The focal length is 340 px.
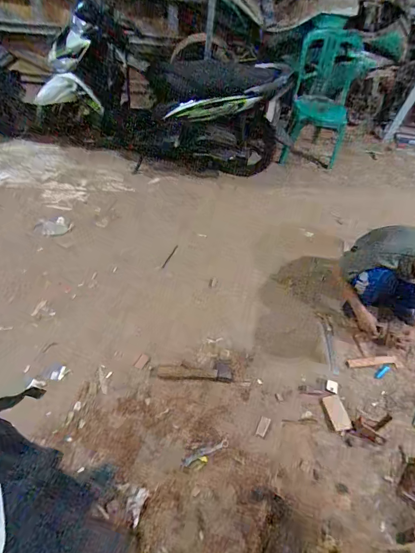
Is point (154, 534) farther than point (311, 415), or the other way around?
point (311, 415)

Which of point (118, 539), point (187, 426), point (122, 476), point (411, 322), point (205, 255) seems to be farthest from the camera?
point (205, 255)

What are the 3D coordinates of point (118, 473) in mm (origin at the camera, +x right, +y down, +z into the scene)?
(-335, 737, 1322)

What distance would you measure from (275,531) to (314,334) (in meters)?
0.836

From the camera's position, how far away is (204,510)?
1273 mm

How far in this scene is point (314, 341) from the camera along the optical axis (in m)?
1.723

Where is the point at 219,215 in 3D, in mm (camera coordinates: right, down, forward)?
(78, -393, 2187)

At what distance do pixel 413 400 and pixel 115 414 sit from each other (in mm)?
1299

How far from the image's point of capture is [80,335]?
1.624 meters

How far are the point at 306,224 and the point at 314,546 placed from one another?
1.502m

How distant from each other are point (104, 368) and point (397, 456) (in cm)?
130.6

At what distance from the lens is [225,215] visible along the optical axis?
2170mm

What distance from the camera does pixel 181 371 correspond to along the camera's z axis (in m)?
1.586

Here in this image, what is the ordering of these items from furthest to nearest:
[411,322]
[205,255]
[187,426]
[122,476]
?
1. [205,255]
2. [411,322]
3. [187,426]
4. [122,476]

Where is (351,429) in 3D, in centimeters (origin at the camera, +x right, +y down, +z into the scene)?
(60.5, 64.4, 149.9)

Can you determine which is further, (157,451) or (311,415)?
(311,415)

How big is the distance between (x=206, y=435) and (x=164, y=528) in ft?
1.100

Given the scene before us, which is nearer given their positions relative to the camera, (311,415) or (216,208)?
(311,415)

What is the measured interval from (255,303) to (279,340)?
23.5 centimetres

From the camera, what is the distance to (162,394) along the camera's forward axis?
1512mm

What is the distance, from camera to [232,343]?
1.713 metres

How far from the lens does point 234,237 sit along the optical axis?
87.55 inches

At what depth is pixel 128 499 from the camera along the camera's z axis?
127.2cm
